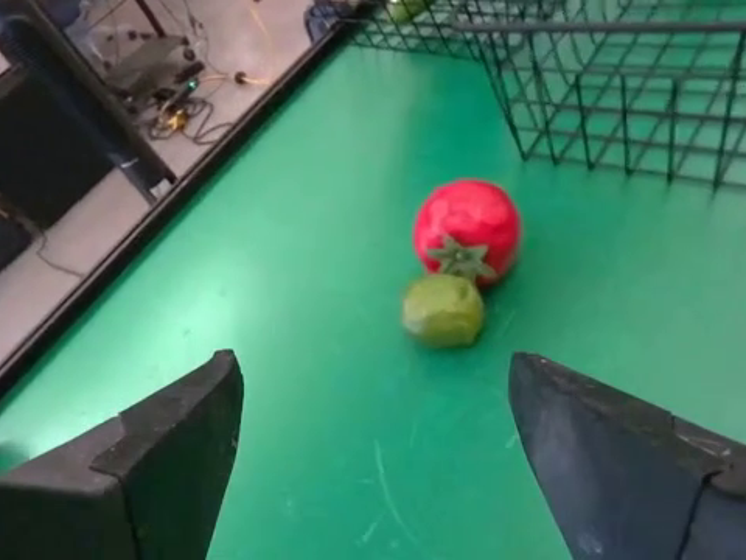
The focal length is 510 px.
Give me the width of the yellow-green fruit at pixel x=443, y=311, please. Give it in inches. about 2.0 inches
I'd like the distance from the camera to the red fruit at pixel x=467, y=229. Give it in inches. about 11.7 inches
